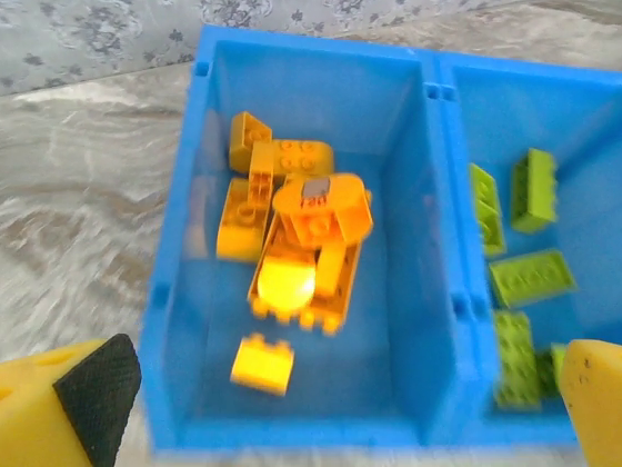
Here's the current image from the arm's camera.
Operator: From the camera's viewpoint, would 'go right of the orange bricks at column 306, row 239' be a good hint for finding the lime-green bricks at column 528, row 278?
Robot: yes
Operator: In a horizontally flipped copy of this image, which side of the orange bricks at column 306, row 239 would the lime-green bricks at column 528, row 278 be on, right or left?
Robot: left
